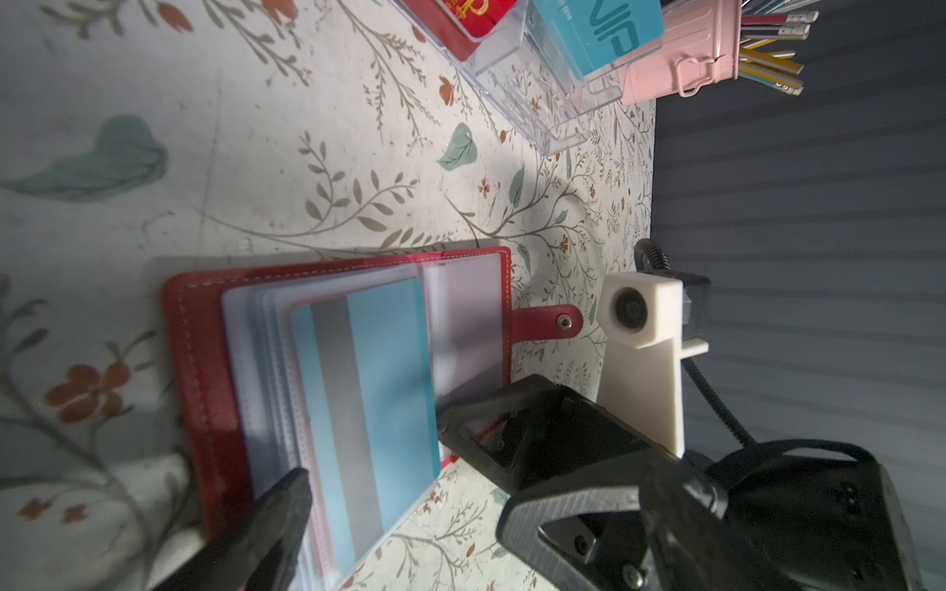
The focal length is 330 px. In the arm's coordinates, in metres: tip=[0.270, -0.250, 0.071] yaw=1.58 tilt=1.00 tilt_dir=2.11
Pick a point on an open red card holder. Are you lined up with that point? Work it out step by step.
Open red card holder: pixel (200, 358)
Where the gripper would land if it went straight down: (372, 445)
Gap right in the image ~ -0.046 m
Gap up in the image ~ 0.036 m
Image right, in the arm's axes = (cos(yaw), sin(yaw)) = (cos(1.58), sin(1.58)) = (-0.009, 1.000)
Image up, in the arm's axes = (-sin(yaw), cos(yaw)) = (-1.000, -0.009)
Move = gap right * image right + gap up * image up = -0.046 * (-0.009, 1.000) + 0.036 * (-1.000, -0.009) = (-0.036, -0.046) m
Target = tip + move = (0.270, -0.250) + (-0.036, -0.046) = (0.234, -0.296) m
Length of the move = sqrt((-0.036)**2 + (-0.046)**2) = 0.058 m
Lined up (within 0.02 m)? 0.058 >= 0.02, so no
